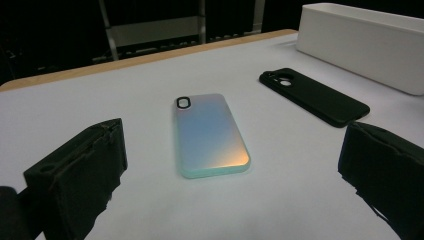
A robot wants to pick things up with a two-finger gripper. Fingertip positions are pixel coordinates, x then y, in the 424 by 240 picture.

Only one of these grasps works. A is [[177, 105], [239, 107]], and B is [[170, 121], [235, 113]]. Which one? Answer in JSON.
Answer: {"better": "B", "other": "off_balance"}

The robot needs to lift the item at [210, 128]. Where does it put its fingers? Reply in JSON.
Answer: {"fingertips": [[171, 132], [241, 125]]}

